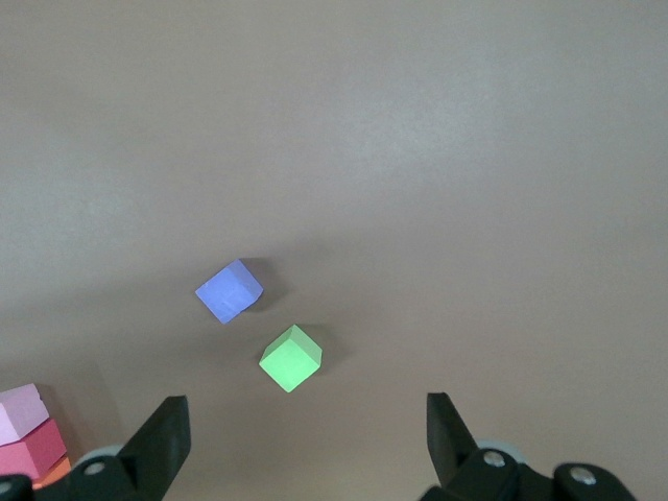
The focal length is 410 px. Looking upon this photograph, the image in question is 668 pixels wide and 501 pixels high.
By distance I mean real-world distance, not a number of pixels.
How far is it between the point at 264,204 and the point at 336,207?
4.03 inches

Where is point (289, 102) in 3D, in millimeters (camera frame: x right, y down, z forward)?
(-64, -204, 550)

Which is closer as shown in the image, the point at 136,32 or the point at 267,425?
the point at 136,32

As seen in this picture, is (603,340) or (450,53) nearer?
(450,53)

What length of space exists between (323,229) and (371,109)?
6.98 inches

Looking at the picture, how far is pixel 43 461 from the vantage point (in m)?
0.602

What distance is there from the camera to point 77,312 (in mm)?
613

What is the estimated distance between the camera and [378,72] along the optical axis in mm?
540

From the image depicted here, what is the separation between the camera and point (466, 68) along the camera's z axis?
0.535m

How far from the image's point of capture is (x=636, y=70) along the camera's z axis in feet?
1.732

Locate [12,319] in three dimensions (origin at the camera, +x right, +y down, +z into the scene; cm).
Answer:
(-50.2, 10.5, 61.9)

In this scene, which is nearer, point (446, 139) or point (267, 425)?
point (446, 139)

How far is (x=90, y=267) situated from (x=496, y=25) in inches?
26.16

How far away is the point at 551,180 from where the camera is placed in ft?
1.824

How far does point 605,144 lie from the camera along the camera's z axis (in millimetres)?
545

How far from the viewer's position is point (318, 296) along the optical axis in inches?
23.45

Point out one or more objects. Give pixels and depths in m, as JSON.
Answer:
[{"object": "green cube", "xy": [291, 357], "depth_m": 0.549}, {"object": "loose purple cube", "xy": [230, 290], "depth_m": 0.537}]

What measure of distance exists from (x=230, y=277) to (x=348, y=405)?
0.274m
